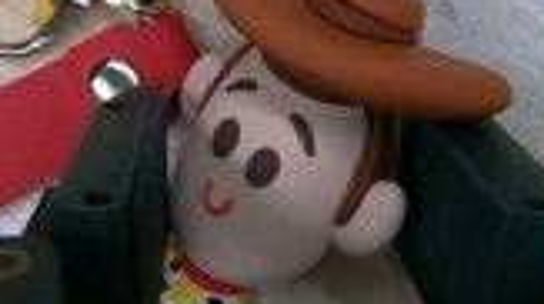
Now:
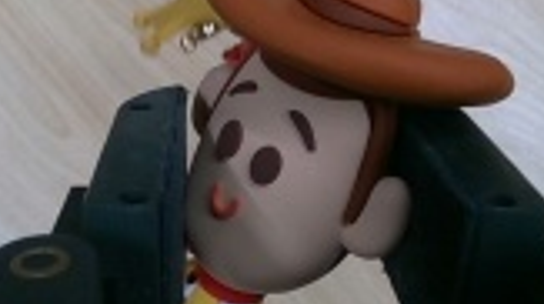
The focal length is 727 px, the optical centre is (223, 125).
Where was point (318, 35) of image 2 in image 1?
moved
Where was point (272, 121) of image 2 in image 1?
moved
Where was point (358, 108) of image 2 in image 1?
moved
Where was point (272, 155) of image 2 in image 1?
moved
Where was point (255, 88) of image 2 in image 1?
on the gripper
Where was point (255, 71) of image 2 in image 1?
on the gripper
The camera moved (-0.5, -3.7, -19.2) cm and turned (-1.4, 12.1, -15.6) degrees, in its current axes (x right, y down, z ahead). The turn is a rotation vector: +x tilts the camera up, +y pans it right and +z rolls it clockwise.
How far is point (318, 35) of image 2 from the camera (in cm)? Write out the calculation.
Same point in image 1: it moved, so can't triangulate
Depth ≈ 8.8 cm
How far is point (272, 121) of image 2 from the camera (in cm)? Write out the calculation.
Same point in image 1: it moved, so can't triangulate
Depth ≈ 9.3 cm
